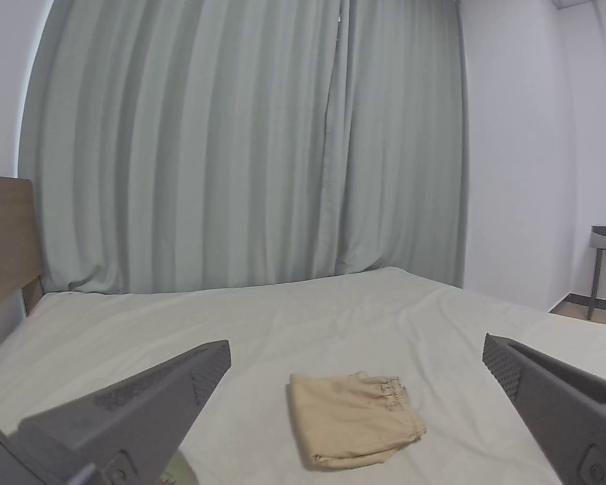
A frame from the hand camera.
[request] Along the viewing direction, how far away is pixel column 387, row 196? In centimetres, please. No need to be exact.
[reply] 167 centimetres.
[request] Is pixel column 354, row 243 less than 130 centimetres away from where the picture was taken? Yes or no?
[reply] No.
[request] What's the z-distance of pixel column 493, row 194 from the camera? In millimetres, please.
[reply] Depth: 1803 millimetres.
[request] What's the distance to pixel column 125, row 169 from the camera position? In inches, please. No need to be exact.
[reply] It's roughly 42 inches from the lens.
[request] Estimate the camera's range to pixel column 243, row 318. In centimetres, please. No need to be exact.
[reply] That's 103 centimetres.
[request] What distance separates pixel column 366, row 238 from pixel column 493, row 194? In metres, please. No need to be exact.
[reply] 1.17 metres or so.
